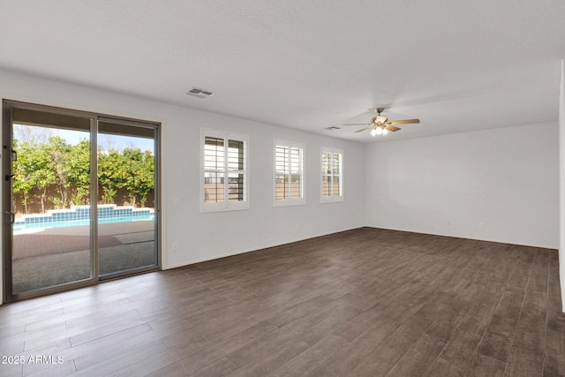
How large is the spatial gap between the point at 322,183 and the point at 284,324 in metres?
4.83

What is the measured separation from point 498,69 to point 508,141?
404cm

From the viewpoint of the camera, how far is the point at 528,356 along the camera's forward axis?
2.08 metres

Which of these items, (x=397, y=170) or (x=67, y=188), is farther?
(x=397, y=170)

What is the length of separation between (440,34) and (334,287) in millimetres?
2964

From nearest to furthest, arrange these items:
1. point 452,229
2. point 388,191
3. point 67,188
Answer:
point 67,188
point 452,229
point 388,191

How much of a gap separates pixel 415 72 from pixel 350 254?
3333 millimetres

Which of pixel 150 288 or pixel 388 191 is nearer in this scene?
pixel 150 288

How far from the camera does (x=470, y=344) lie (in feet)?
7.30

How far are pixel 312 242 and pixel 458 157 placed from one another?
4241 millimetres

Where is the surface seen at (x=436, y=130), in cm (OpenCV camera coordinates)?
(364, -138, 625)

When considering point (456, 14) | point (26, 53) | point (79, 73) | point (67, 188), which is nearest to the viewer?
point (456, 14)

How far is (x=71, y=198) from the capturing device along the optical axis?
12.5 feet

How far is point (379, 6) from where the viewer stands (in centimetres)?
190

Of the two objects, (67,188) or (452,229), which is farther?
(452,229)

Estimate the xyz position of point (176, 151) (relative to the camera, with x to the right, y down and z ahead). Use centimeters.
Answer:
(-174, -61, 433)

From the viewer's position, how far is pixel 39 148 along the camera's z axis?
3443mm

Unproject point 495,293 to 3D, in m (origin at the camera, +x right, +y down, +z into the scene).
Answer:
(2.65, 1.31, 3.29)

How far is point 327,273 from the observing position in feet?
13.3

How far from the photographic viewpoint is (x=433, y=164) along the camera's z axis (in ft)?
23.2

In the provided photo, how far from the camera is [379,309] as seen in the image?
9.43 ft

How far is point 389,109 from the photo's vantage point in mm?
4562

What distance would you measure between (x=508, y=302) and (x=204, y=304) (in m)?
3.47
